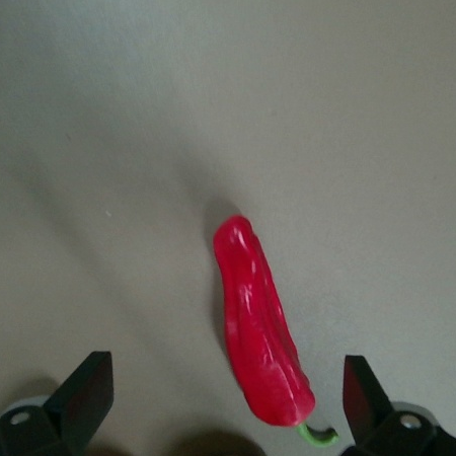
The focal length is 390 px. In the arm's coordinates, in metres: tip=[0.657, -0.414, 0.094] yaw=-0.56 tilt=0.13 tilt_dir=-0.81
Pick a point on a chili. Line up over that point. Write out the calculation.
Chili: pixel (259, 326)
Spot straight below the gripper: (221, 321)
Gap right in the image ≈ 0.022 m
Gap up in the image ≈ -0.001 m
Image right, in the arm's axes = (cos(yaw), sin(yaw)) = (cos(-0.56), sin(-0.56)) = (0.847, -0.531)
Image up, in the arm's axes = (-sin(yaw), cos(yaw)) = (0.531, 0.847)
Move = gap right × image right + gap up × image up = 0.022 × (0.847, -0.531) + (-0.001) × (0.531, 0.847) = (0.018, -0.013) m
Goal = tip + move = (0.657, -0.414) + (0.018, -0.013) = (0.675, -0.427) m
Length of the move = √(0.018² + (-0.013)²) = 0.022 m
Already lined up (within 0.02 m)? 0.022 ≥ 0.02, so no
